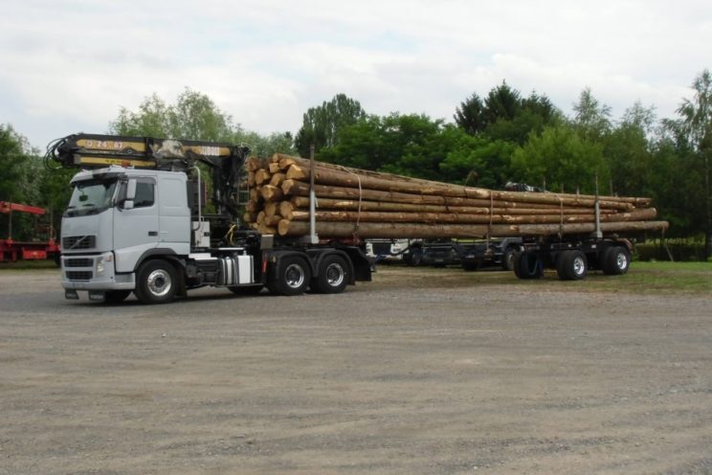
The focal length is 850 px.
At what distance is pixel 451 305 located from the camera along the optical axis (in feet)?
58.8

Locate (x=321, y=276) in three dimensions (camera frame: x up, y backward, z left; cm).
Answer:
(-99, -2169, 89)

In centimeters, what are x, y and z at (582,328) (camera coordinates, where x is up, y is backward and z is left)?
(-141, -1312, -350)

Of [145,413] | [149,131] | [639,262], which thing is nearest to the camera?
[145,413]

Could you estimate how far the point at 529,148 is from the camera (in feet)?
172

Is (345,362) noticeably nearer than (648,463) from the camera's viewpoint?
No

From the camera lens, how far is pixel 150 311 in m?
17.5

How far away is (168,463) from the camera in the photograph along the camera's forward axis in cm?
577

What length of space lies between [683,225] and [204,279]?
134 feet

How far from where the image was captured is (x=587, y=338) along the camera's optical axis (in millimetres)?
11930

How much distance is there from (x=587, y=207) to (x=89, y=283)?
56.8 ft

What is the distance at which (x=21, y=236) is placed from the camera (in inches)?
1825

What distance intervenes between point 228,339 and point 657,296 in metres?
11.4

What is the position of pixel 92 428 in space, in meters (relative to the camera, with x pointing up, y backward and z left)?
(-1.53, -6.80, 2.11)

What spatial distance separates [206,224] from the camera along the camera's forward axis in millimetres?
20281

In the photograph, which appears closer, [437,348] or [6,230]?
[437,348]

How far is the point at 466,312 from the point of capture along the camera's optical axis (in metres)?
16.1

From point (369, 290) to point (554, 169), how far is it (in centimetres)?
3070

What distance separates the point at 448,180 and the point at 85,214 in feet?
116

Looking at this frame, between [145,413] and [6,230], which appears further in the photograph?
[6,230]

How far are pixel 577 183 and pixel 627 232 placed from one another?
755 inches

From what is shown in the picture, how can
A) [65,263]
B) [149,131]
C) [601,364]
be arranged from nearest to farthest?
[601,364], [65,263], [149,131]

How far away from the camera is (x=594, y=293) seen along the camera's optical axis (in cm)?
2092
